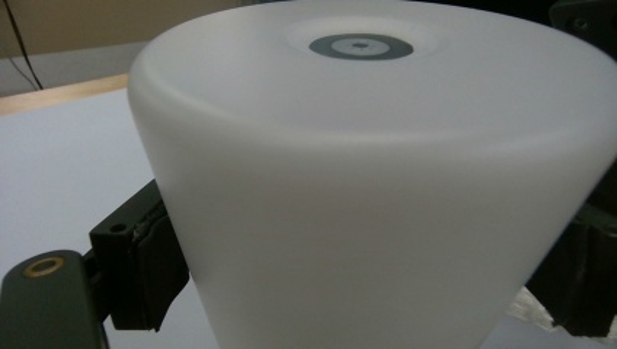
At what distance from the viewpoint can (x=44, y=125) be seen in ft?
0.942

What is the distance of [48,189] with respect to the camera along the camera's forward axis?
22.7 centimetres

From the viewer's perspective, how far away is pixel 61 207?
21.6 centimetres

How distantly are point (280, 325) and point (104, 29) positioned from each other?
1.657 meters

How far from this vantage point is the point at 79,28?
126.0 cm

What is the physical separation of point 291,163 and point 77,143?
0.303 metres

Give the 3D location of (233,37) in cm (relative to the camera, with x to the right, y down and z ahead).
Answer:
(-1.6, -3.0, 6.9)

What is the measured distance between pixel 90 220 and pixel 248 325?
19.5cm

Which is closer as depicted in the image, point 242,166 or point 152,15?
point 242,166

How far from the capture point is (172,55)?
0.200 feet

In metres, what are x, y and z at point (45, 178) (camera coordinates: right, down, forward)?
(-0.197, 0.003, 0.235)

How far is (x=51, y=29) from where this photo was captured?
1.197 meters

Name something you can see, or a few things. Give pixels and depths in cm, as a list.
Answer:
- cup (379,189): 4.4 cm

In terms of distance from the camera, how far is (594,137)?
42 millimetres

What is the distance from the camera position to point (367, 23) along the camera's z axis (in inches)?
3.07

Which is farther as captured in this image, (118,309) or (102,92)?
(102,92)

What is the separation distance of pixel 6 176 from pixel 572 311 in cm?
32.8

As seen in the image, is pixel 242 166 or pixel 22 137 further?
pixel 22 137
